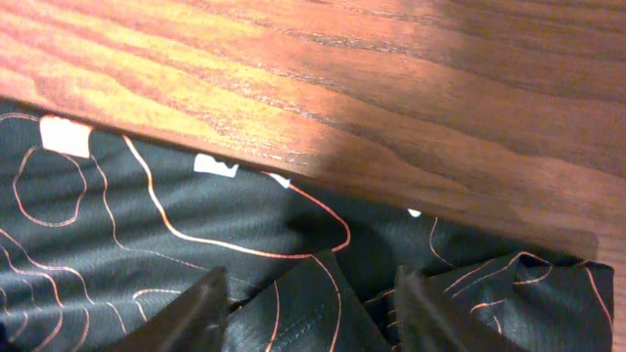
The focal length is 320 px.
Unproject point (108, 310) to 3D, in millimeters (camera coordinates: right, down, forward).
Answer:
(-93, 62, 144)

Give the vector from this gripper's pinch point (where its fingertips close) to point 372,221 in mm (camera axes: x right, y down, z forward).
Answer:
(27, -15, 42)

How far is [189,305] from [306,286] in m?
0.052

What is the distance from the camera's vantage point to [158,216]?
5.45 inches

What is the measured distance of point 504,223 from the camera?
13.3 centimetres

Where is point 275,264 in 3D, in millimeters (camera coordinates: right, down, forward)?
(-15, 38, 136)

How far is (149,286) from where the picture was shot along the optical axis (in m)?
0.140

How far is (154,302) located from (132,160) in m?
0.065

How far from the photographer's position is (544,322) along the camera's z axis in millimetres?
110

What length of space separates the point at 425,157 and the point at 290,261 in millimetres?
73

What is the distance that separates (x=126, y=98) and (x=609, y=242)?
22.0cm

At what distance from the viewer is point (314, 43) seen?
139mm

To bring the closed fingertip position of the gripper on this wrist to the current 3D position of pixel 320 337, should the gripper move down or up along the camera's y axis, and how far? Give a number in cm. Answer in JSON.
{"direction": "down", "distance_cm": 2.0}

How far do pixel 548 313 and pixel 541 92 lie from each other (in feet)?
0.282

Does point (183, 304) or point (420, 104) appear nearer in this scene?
point (183, 304)

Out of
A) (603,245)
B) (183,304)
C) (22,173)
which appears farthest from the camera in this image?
(22,173)

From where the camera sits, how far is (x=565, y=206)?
0.427 ft

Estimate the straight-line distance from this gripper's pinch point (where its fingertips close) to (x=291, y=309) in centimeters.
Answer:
2.0

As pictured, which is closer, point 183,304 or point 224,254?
point 183,304

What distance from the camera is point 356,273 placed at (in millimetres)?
135

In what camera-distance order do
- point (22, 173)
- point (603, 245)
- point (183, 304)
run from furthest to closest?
1. point (22, 173)
2. point (603, 245)
3. point (183, 304)

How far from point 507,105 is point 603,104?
0.121 feet

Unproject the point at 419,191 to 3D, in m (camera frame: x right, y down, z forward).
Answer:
(0.047, 0.007, 0.136)

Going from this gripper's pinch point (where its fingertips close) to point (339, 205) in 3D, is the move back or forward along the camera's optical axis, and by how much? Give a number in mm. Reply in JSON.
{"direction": "forward", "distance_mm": 43}

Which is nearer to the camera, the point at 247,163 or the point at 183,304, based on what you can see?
the point at 183,304

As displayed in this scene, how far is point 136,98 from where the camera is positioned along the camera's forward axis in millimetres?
149

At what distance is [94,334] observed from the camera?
14.8 cm
